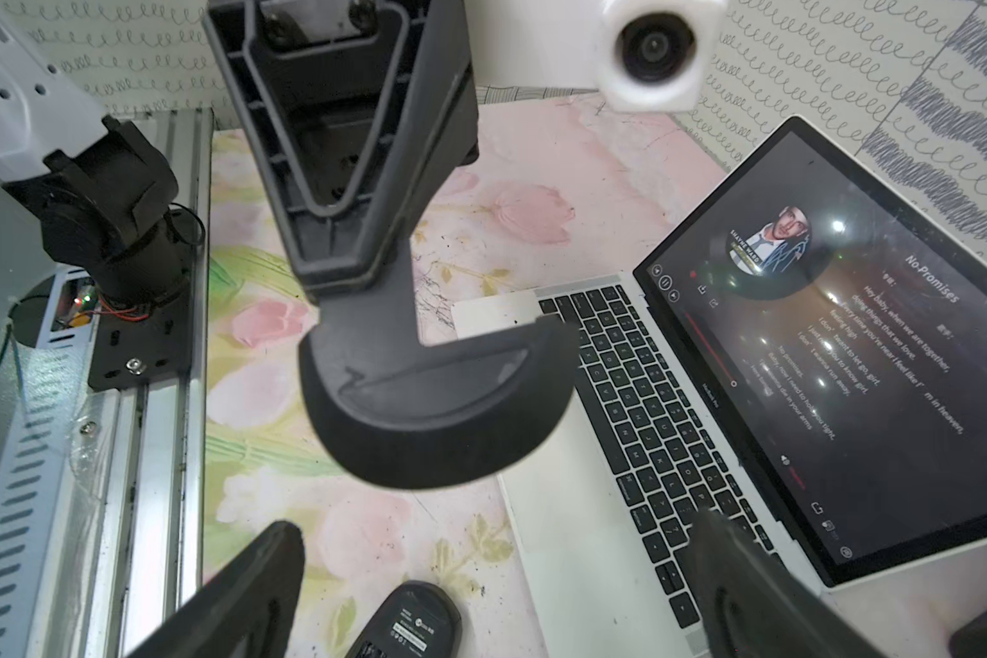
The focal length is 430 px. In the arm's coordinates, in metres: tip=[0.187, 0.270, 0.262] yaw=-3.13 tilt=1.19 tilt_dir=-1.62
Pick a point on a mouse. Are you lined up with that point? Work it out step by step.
Mouse: pixel (396, 636)
Going straight down, the gripper lands at: (495, 539)
Error right in the picture ≈ -0.024 m
Error up in the picture ≈ 0.002 m
Picture right, in the arm's axes = (cos(yaw), sin(yaw)) = (cos(-3.13), sin(-3.13)) = (-1.000, -0.012)
Picture up, in the arm's axes = (-sin(yaw), cos(yaw)) = (0.012, -1.000)
Move = error right * picture right + error up * picture up = -0.024 * (-1.000, -0.012) + 0.002 * (0.012, -1.000) = (0.024, -0.002) m
Target = tip + move = (0.187, 0.270) + (0.024, -0.002) = (0.211, 0.268) m
Length of the move = sqrt(0.024^2 + (-0.002)^2) = 0.024 m
Lined up (within 0.02 m)? 0.024 >= 0.02, so no
